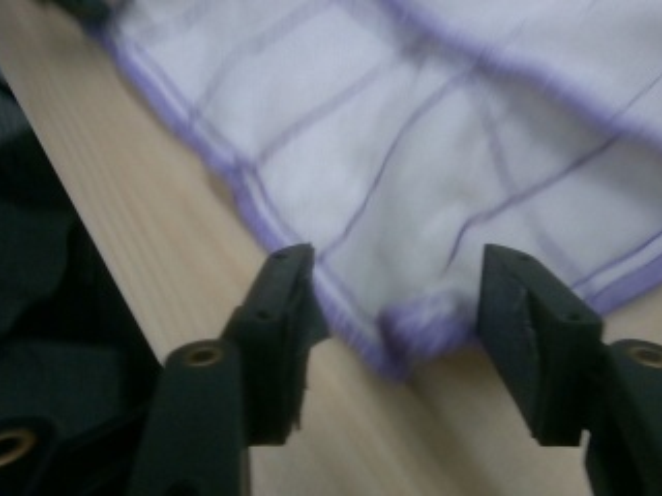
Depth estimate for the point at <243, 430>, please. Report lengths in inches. 2.2 in, roughly.
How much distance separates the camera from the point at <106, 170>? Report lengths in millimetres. It's 191 mm away.
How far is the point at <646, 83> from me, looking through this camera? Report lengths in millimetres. 167 mm or so.
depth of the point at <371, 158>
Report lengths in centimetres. The camera is 17.2 cm from the point at <371, 158>.
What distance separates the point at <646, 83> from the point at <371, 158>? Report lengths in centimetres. It's about 11.1 cm.
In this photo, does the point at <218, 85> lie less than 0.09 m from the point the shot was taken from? No.
